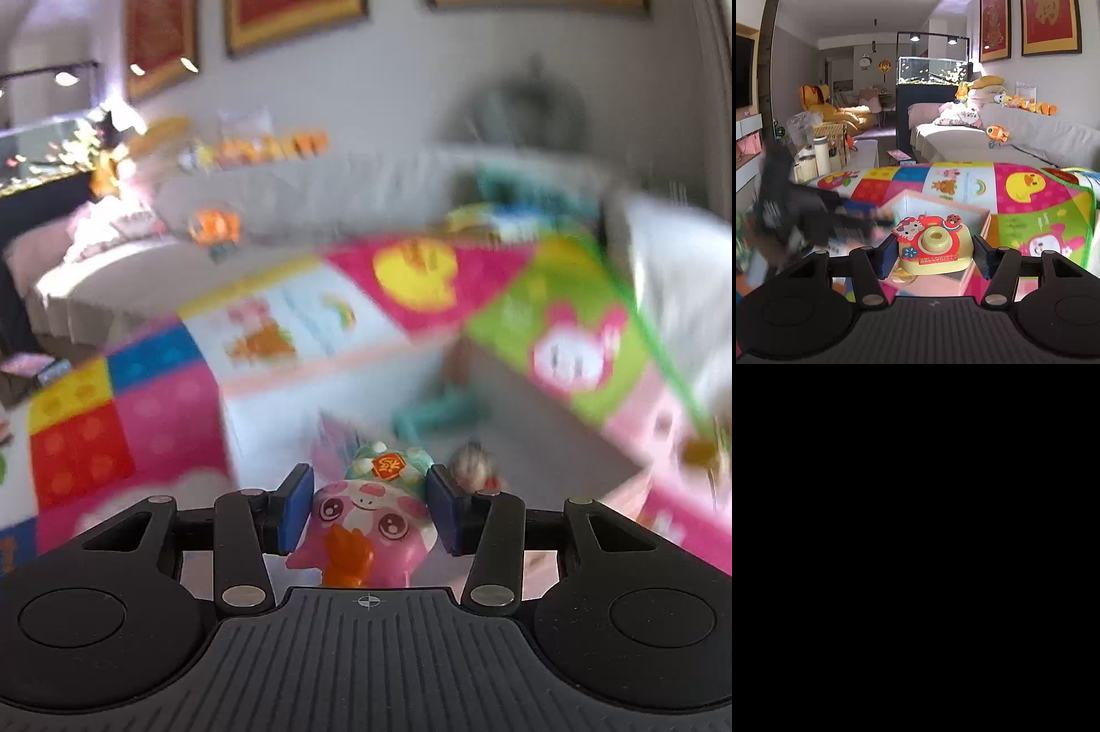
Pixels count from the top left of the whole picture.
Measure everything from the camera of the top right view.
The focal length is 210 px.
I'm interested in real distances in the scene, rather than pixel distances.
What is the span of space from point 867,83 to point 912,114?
3.676 metres

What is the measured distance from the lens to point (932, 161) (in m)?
1.349

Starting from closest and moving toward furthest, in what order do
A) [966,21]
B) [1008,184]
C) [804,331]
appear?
[804,331]
[1008,184]
[966,21]

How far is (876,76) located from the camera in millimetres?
4997

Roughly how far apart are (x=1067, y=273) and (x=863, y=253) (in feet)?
0.291

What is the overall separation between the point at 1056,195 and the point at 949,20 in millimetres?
4036

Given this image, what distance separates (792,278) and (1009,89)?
2.149 metres

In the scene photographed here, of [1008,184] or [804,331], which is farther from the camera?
[1008,184]

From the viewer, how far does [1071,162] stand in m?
0.882

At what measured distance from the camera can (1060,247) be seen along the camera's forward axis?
0.319m

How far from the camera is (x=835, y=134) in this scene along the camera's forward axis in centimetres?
105.4

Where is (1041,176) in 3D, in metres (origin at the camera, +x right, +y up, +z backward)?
(0.355, 0.018, -0.526)

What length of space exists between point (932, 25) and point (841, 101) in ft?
8.459

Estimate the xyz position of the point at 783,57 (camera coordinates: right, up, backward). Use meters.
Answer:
(-2.546, 2.322, -2.779)

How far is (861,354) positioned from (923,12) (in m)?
4.734

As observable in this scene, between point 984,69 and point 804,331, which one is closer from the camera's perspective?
point 804,331

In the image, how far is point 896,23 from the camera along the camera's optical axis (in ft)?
12.565

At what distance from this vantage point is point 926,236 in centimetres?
12.3

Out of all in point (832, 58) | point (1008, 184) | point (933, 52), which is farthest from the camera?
point (832, 58)

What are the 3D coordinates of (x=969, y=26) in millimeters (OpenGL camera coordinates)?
(684, 2260, -2336)

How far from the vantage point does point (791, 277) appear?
0.062m

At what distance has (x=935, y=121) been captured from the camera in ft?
6.570

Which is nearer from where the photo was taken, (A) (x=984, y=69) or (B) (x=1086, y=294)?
(B) (x=1086, y=294)
